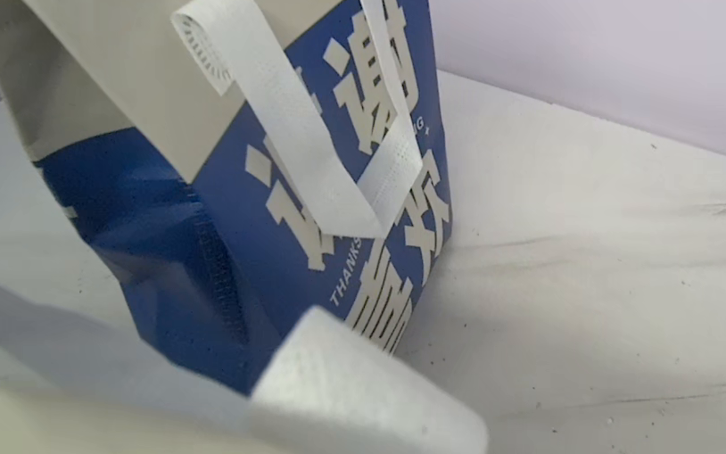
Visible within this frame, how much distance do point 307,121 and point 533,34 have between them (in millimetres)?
359

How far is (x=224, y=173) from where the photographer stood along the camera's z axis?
221 millimetres

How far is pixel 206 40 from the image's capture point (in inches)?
8.68

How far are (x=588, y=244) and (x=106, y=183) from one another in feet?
1.016

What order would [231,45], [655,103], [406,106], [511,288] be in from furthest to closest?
[655,103] > [511,288] > [406,106] > [231,45]

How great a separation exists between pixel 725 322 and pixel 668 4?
24.5 centimetres

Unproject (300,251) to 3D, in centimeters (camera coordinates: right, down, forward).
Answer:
(-2.3, 1.0, 25.3)

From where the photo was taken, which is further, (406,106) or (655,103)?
(655,103)

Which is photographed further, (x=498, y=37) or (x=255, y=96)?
(x=498, y=37)

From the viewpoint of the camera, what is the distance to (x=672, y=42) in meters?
0.466

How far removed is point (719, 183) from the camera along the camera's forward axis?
1.472 feet

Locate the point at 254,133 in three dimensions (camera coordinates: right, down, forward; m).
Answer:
(-0.038, -0.032, 0.235)

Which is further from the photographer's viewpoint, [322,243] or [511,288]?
[511,288]

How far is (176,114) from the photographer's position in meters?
0.207

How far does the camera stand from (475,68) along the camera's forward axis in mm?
589

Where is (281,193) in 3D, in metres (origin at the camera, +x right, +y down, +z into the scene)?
(-0.030, -0.012, 0.245)

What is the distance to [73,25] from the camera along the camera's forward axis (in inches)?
7.23

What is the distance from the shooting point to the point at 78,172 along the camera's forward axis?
0.834 ft

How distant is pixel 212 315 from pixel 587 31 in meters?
0.389

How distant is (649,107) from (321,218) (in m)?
0.381

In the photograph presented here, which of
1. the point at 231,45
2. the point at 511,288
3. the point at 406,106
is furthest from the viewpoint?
the point at 511,288

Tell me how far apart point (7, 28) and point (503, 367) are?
0.282m

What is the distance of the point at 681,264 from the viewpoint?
398 mm
